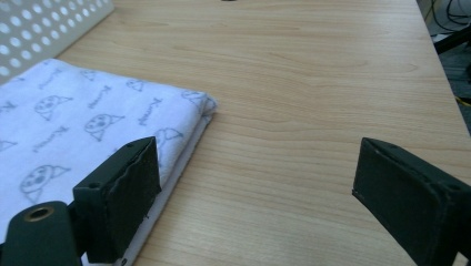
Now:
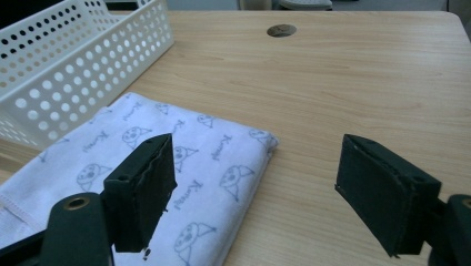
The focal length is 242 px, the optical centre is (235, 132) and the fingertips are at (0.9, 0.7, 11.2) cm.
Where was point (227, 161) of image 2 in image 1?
[154, 125]
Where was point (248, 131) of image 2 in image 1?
[181, 92]
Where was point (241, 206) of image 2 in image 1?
[166, 173]
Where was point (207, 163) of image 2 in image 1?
[132, 129]
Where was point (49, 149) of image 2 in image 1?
out of view
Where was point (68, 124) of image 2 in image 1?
out of view
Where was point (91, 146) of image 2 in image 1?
out of view
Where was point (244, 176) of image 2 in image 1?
[170, 139]
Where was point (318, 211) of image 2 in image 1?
[257, 174]
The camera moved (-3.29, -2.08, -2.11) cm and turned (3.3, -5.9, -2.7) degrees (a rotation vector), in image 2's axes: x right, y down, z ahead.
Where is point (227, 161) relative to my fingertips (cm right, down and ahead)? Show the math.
In image 1: (154, 125)
Lens distortion: small
Without the rotation = (154, 125) rotated by (-3.3, 5.9, 2.7) degrees = (181, 136)
Parallax in x = 181 − 227 = -46 px
Pixels from centre = 181 − 235 = -54 px
Depth = (focal length × move right − pixels from centre × move ahead) ÷ parallax = (242 × (-3.29) − (-54) × (-2.11)) ÷ (-46) = (-796.18 − 113.94) ÷ (-46) = -910.12 ÷ (-46) = 19.8 cm
Right of the camera = (x − centre x) × depth ÷ focal length = (227 − 235) × 19.8 ÷ 242 = -0.7 cm
Down from the camera = (y − centre y) × depth ÷ focal length = (161 − 132) × 19.8 ÷ 242 = 2.4 cm
From the fingertips = (right, down, depth) − fingertips = (-0.7, 2.4, 19.8) − (0.9, 0.7, 11.2) = (-1.6, 1.7, 8.6) cm
Is that point where the fingertips would close? no
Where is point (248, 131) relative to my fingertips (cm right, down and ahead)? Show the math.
In image 1: (181, 92)
Lens distortion: small
Without the rotation = (181, 92) rotated by (-3.3, 5.9, 2.7) degrees = (209, 105)
Parallax in x = 209 − 248 = -39 px
Pixels from centre = 209 − 235 = -26 px
Depth = (focal length × move right − pixels from centre × move ahead) ÷ parallax = (242 × (-3.29) − (-26) × (-2.11)) ÷ (-39) = (-796.18 − 54.86) ÷ (-39) = -851.04 ÷ (-39) = 21.8 cm
Right of the camera = (x − centre x) × depth ÷ focal length = (248 − 235) × 21.8 ÷ 242 = 1.2 cm
Down from the camera = (y − centre y) × depth ÷ focal length = (131 − 132) × 21.8 ÷ 242 = -0.1 cm
From the fingertips = (right, down, depth) − fingertips = (1.2, -0.1, 21.8) − (0.9, 0.7, 11.2) = (0.3, -0.8, 10.6) cm
Is that point where the fingertips would close? no
